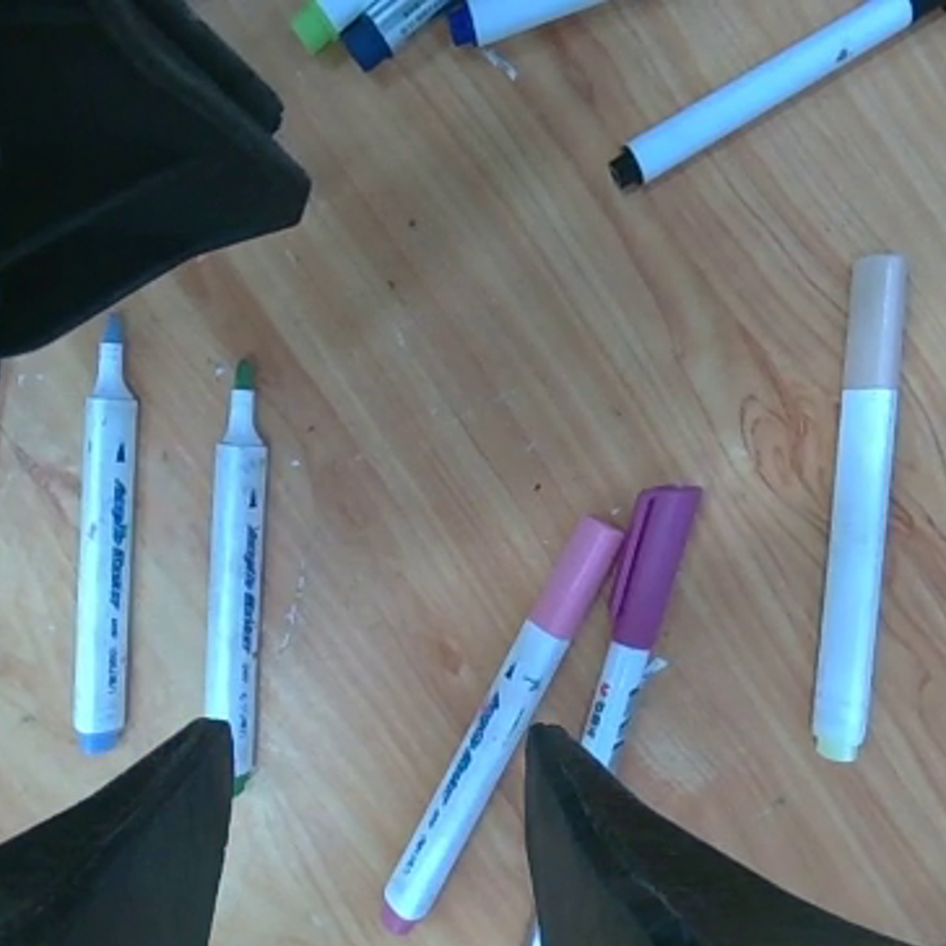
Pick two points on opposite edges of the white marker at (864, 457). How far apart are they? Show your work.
True span ≈ 12.2 cm
Edges: (837, 760), (883, 256)
Apparent span = √((883 − 837)² + (760 − 256)²) = 506 px
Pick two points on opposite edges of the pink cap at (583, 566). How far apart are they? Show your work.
True span ≈ 3.1 cm
Edges: (548, 633), (606, 523)
Apparent span = √((606 − 548)² + (633 − 523)²) = 124 px
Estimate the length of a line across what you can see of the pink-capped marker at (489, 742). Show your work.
True span ≈ 12.1 cm
Edges: (392, 928), (605, 523)
Apparent span = √((605 − 392)² + (928 − 523)²) = 458 px
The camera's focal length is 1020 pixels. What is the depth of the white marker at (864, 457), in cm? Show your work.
Depth = focal length × true span ÷ apparent span = 1020 × 12.2 ÷ 506 = 24.6 cm
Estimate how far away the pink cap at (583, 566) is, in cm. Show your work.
Depth = focal length × true span ÷ apparent span = 1020 × 3.1 ÷ 124 = 25.5 cm
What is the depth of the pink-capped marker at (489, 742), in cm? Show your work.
Depth = focal length × true span ÷ apparent span = 1020 × 12.1 ÷ 458 = 26.9 cm
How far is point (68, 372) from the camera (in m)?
0.255
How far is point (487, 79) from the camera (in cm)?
23.6
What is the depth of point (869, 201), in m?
0.237
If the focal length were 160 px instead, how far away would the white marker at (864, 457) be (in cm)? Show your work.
Depth = focal length × true span ÷ apparent span = 160 × 12.2 ÷ 506 = 3.9 cm
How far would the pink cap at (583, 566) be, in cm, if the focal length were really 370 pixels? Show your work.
Depth = focal length × true span ÷ apparent span = 370 × 3.1 ÷ 124 = 9.2 cm
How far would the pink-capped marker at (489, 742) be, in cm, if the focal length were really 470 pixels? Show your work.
Depth = focal length × true span ÷ apparent span = 470 × 12.1 ÷ 458 = 12.4 cm
